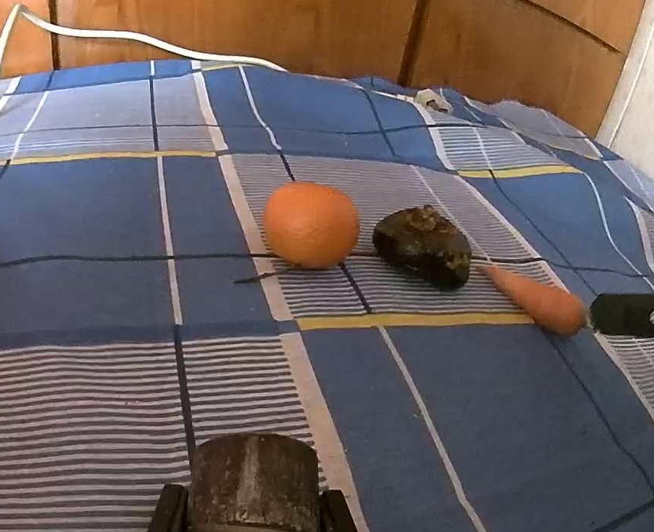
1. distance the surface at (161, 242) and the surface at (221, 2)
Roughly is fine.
349 mm
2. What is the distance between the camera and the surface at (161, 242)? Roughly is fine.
201 mm
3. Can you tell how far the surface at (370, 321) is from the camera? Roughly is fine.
188 mm
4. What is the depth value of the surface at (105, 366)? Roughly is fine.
139 mm
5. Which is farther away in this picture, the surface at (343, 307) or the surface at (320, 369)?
The surface at (343, 307)
